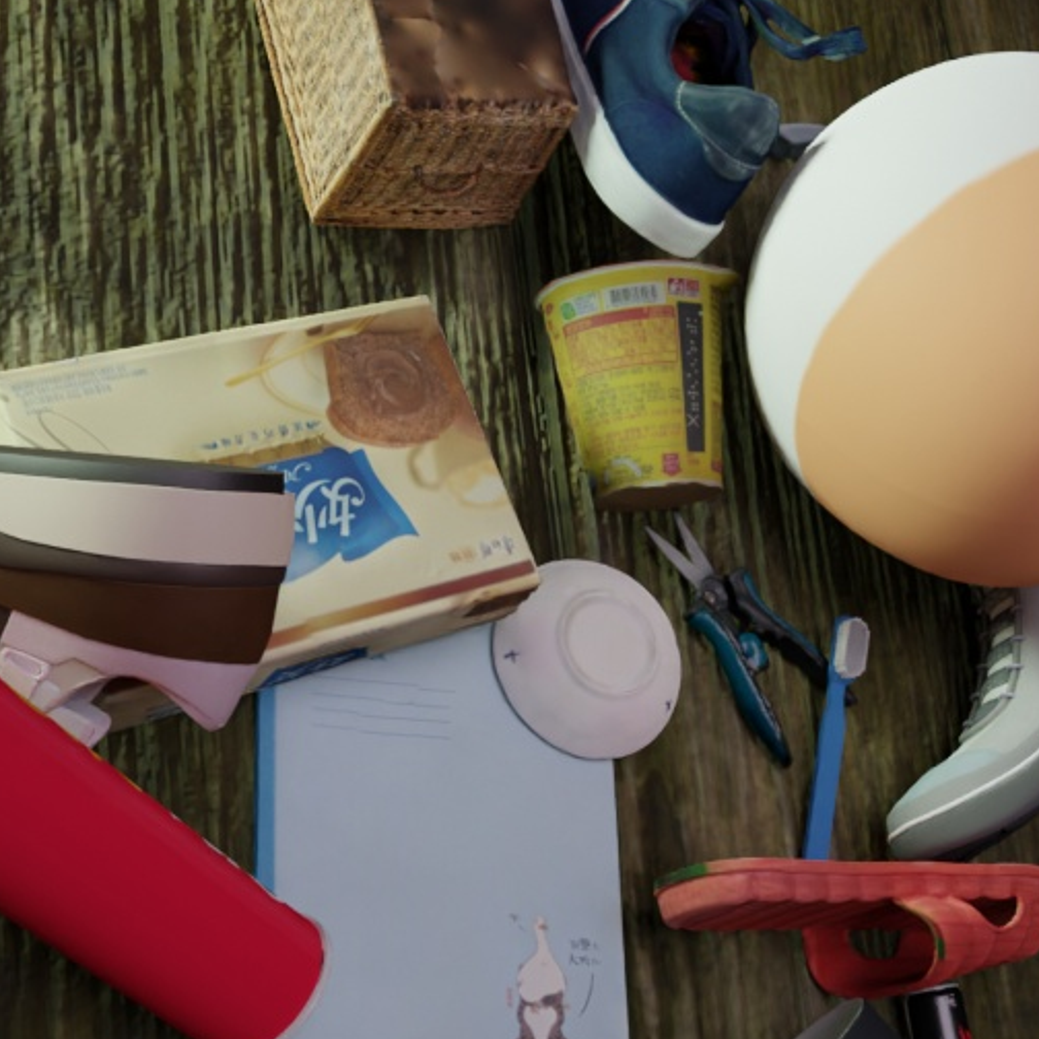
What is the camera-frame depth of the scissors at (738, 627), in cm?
99.8
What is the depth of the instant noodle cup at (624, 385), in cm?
97.4
